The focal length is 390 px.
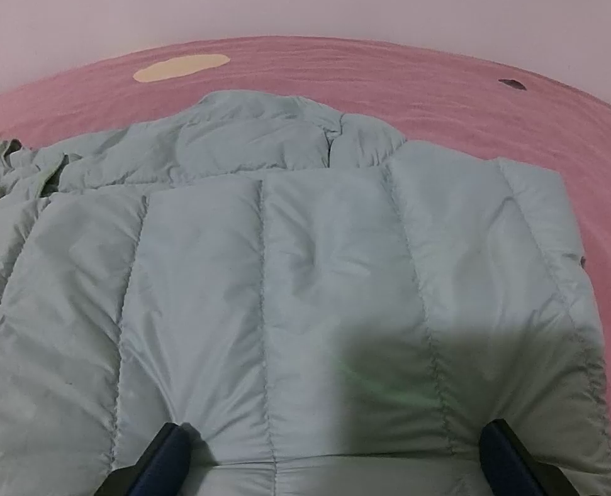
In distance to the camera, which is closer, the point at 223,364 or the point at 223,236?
the point at 223,364

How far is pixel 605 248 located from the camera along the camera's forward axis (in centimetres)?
16.4

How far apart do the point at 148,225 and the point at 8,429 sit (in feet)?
0.298

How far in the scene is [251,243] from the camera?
0.131 meters

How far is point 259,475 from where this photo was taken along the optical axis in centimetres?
8.3

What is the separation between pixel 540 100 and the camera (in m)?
0.369

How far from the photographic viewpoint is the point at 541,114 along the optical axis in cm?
32.6

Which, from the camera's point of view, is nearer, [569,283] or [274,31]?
[569,283]

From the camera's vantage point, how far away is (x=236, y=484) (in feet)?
0.265

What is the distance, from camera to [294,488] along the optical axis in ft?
0.257

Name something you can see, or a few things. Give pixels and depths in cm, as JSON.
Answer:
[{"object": "jacket", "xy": [519, 290], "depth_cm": 10.9}]

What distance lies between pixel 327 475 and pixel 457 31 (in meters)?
0.648

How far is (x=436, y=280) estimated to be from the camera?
0.115 metres

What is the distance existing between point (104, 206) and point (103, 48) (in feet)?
1.980

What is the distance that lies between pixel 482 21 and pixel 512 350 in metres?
0.614

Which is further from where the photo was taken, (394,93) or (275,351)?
(394,93)

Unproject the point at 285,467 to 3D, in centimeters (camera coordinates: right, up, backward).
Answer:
(-0.6, -5.3, -8.4)

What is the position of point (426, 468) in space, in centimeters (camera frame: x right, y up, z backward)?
(3.0, -5.3, -8.1)
